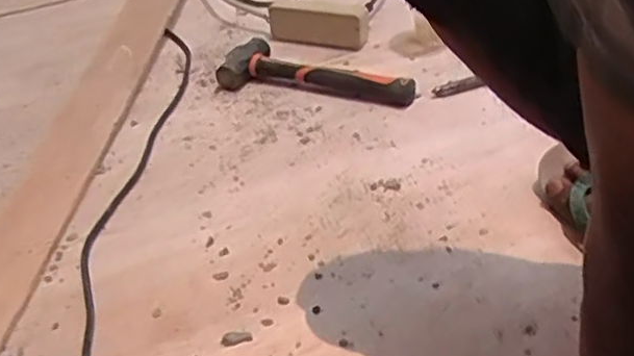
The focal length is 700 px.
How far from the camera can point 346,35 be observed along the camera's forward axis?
1.075 m

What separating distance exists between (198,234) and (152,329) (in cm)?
13.4

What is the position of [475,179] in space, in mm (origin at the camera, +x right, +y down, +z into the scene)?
(181, 2, 796)

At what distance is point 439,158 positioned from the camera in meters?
0.827

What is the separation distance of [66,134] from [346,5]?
0.586 meters

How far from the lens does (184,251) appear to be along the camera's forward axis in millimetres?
735

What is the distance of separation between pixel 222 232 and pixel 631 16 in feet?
1.811

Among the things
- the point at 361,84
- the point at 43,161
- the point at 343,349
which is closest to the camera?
the point at 343,349

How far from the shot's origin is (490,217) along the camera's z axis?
0.743 m

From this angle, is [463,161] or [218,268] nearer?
[218,268]

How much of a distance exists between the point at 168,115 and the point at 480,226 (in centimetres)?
44.5

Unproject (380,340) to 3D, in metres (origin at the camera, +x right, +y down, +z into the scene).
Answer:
(0.057, 0.146, 0.623)

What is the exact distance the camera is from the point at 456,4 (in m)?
0.455

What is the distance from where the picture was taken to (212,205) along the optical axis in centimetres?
78.9

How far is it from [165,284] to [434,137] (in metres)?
0.380

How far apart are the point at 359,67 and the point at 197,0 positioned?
1.119ft

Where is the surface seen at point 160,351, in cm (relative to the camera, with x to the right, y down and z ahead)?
(-14.0, 15.6, 62.5)

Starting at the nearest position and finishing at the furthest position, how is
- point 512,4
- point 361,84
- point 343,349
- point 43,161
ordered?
point 512,4 → point 343,349 → point 43,161 → point 361,84

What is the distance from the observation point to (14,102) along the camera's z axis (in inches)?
37.52

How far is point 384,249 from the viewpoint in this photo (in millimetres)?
718

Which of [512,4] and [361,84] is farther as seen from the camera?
[361,84]

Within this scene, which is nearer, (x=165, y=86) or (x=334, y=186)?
(x=334, y=186)

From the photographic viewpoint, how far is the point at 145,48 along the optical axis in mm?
1038
